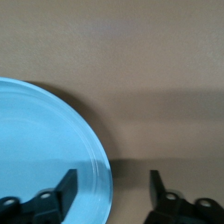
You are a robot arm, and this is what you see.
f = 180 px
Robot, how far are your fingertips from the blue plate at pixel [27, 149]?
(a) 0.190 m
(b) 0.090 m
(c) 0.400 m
(b)
